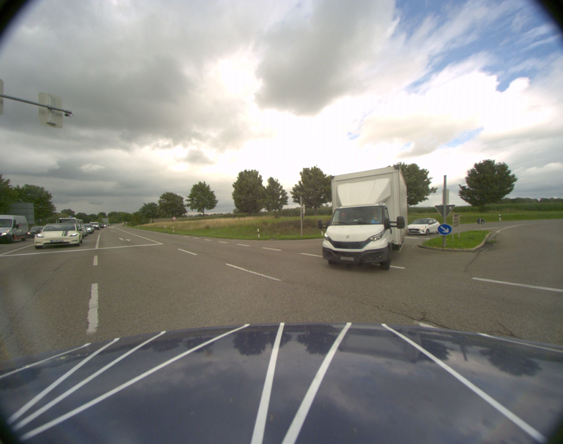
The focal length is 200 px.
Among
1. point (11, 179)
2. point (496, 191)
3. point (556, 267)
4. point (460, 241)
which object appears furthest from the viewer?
point (496, 191)

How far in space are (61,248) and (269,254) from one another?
14597mm

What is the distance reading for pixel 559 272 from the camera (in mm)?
6052

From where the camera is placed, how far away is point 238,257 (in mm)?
9400

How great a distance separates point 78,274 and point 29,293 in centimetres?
184

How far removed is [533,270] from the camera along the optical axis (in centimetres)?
638

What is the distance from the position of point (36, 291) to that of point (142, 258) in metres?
4.34

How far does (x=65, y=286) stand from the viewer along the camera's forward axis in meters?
5.32

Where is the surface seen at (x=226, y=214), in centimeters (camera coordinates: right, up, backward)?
(-1842, 327, -6421)

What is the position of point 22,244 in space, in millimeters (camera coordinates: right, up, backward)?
(-22590, -1716, -17161)

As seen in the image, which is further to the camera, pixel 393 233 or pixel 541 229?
pixel 541 229

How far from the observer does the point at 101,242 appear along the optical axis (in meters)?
17.3

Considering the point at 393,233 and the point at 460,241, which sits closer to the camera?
the point at 393,233

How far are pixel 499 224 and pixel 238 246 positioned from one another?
3386 cm

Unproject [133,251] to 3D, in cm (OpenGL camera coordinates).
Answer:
(-876, -162, -1162)

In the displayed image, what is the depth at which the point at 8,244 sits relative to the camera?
1661cm

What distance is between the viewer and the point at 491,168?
128 ft

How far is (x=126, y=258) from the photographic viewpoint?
377 inches

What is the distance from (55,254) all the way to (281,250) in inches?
500

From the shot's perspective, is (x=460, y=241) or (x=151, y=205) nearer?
(x=460, y=241)

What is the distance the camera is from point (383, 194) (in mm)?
7290

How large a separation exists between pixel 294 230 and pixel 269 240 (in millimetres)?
4581

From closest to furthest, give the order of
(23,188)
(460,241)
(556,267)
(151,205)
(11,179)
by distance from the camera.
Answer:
(556,267), (460,241), (11,179), (23,188), (151,205)
